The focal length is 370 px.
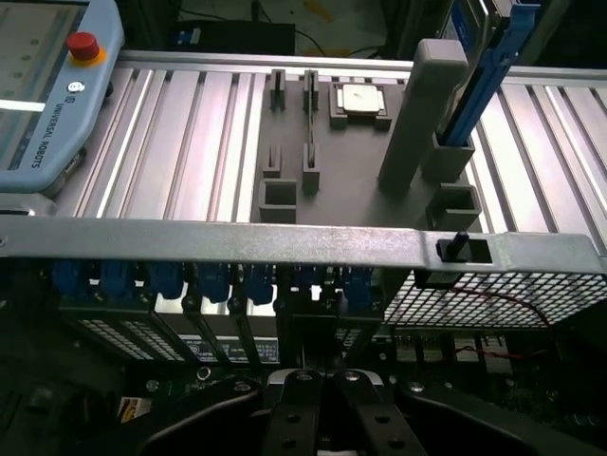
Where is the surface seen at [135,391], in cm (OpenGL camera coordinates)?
(-11.0, -10.5, -24.3)

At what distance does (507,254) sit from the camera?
0.14 meters

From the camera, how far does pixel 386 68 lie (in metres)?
0.47

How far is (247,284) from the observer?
0.16 metres

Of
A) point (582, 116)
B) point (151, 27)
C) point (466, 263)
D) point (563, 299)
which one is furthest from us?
point (151, 27)

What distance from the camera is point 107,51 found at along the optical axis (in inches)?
15.88

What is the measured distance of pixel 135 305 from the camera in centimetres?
16.3

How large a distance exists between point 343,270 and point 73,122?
12.92 inches

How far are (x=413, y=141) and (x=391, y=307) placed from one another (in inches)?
6.05

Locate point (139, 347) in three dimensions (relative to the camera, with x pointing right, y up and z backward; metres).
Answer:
(-0.095, -0.067, -0.215)

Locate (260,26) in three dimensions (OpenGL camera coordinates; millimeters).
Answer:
(-147, 714, -1285)

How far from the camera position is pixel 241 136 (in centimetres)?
39.6

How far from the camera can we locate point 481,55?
268 millimetres

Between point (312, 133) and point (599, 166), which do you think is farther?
point (599, 166)

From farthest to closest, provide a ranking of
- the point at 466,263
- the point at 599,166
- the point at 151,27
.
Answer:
1. the point at 151,27
2. the point at 599,166
3. the point at 466,263

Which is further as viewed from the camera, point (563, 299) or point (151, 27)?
point (151, 27)

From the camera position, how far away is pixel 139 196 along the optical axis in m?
0.35

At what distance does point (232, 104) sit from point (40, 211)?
283 mm

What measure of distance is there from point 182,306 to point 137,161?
0.847 feet

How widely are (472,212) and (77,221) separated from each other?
274 millimetres

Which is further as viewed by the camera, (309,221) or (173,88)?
(173,88)

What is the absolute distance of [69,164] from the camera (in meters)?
0.35

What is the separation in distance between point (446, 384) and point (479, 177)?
0.22 meters
